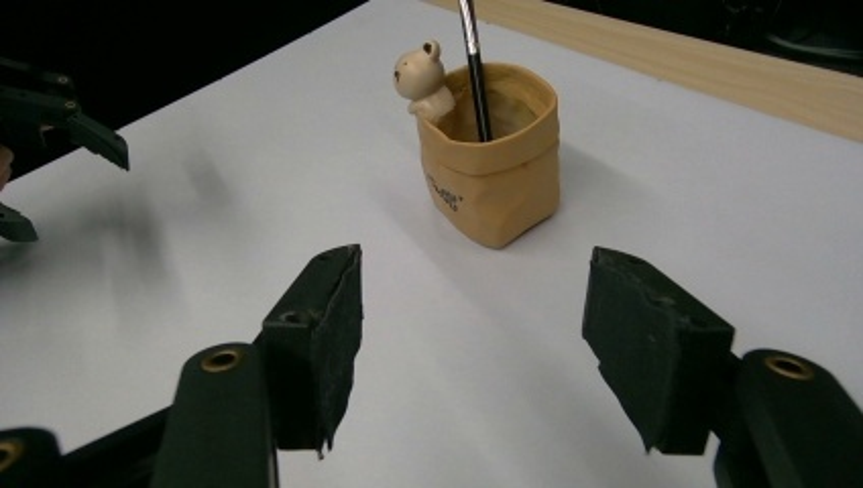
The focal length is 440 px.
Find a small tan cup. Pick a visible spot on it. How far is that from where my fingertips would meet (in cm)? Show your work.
Where the fingertips would meet: pixel (466, 269), depth ≈ 11.2 cm
Small tan cup: pixel (493, 179), depth ≈ 21.9 cm
Ahead = object depth - fingertip depth = 21.9 - 11.2 = 10.7 cm
Right of the fingertips ≈ 2.2 cm
Down from the fingertips ≈ -3.8 cm
Total distance = √(ahead² + right² + down²) = √(10.7² + 2.2² + (-3.8)²) = 11.6 cm
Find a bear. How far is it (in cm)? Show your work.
Pixel: (418, 76)
Edges: (413, 51), (432, 120)
Apparent size = √((432 - 413)² + (120 - 51)²) = 72 px
Actual size ≈ 3.4 cm
Distance = focal length × actual size / apparent size = 440 × 3.4 / 72 = 20.8 cm
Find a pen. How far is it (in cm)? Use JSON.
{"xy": [469, 25], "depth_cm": 23.8}
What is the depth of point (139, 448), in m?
0.061
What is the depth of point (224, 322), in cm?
27.4
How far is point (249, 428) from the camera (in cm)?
5.3
